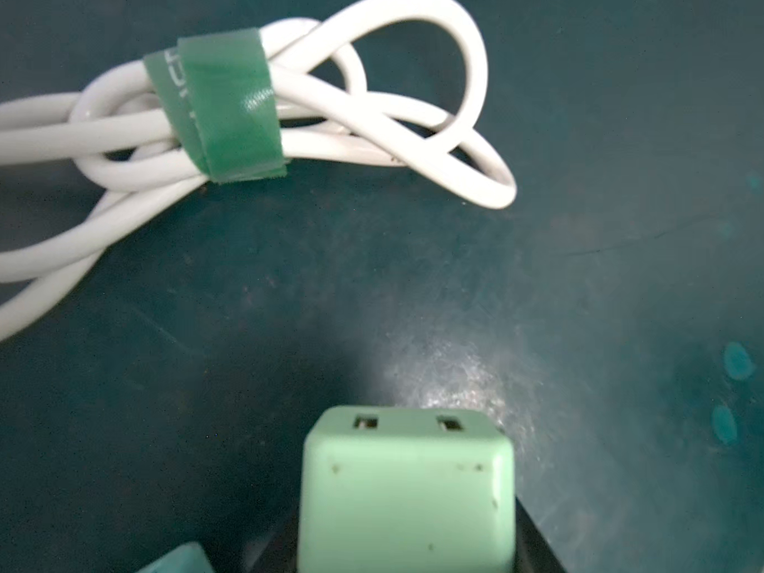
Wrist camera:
| the green strap @ (x=208, y=76) breadth (metres) | 0.025 |
